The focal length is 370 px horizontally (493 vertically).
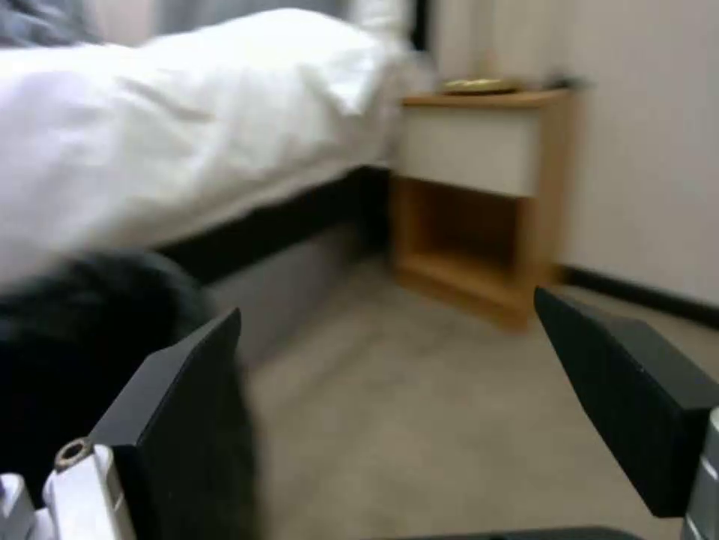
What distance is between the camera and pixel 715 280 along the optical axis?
0.895 metres

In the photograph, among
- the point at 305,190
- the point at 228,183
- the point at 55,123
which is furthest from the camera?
the point at 305,190

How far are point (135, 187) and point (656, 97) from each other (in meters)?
1.146

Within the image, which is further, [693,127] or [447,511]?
[693,127]

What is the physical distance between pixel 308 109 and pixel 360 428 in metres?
0.529

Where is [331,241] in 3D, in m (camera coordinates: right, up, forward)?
(-0.086, 0.053, 1.127)

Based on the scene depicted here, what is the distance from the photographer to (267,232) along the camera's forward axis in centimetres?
88.2

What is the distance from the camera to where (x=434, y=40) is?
4.127ft

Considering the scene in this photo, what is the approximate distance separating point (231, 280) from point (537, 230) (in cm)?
73.0

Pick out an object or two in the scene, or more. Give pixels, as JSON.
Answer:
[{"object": "dark mass", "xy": [67, 346]}]

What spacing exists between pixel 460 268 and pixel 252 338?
0.610m

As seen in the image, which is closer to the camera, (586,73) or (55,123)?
(55,123)

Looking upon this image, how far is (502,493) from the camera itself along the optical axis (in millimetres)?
610

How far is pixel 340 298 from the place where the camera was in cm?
114.0

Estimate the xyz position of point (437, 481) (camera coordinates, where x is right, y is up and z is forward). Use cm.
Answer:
(13.5, -28.0, 63.7)

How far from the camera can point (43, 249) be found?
523mm

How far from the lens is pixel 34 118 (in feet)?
1.685

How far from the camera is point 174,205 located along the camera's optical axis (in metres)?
0.641
